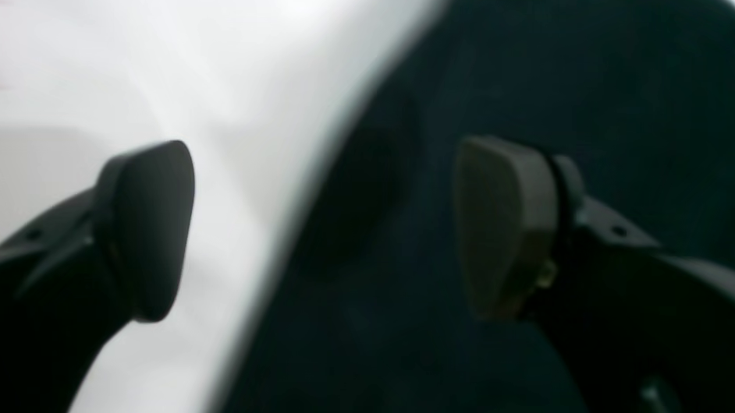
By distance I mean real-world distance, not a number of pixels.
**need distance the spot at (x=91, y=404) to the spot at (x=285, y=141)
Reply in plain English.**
The distance of the spot at (x=91, y=404) from the spot at (x=285, y=141) is about 4.6 inches.

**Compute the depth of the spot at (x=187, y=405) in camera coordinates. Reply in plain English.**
The z-distance from the camera to the spot at (x=187, y=405) is 5.8 inches.

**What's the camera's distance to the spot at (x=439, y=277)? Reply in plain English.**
The depth of the spot at (x=439, y=277) is 6.1 inches.

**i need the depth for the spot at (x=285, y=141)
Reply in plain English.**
The distance from the camera to the spot at (x=285, y=141) comes out to 5.8 inches.

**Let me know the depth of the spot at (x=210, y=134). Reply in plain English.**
The depth at the spot at (x=210, y=134) is 5.7 inches.

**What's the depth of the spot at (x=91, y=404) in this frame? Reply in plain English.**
The distance from the camera to the spot at (x=91, y=404) comes out to 5.8 inches.

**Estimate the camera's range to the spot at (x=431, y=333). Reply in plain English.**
The spot at (x=431, y=333) appears at a camera distance of 6.1 inches.

